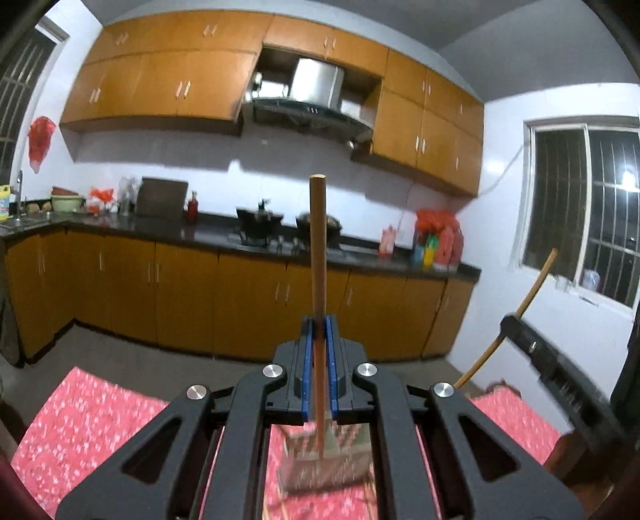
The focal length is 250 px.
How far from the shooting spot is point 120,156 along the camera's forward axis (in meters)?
1.39

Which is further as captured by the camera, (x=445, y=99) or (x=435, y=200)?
(x=435, y=200)

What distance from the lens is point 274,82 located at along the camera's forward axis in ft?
5.13

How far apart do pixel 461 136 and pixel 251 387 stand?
229.9 cm

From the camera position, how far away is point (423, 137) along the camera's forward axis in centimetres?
159.0

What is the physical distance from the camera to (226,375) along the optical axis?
4.222 feet

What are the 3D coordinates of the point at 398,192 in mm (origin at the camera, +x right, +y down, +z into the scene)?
(696, -593, 2040)

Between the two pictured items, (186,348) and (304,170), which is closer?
(186,348)

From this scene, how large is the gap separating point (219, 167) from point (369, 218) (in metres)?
1.27

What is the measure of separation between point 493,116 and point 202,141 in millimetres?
2542

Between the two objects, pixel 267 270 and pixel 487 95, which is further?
pixel 487 95

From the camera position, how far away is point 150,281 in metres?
1.17

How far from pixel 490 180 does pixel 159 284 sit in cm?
259.0

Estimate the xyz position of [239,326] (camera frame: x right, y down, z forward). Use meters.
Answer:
(-0.471, 0.392, 1.366)

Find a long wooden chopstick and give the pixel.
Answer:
(318,248)

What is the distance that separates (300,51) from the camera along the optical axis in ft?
4.06

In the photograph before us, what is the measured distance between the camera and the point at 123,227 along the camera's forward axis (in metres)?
1.11

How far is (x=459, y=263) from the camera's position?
1.99 m
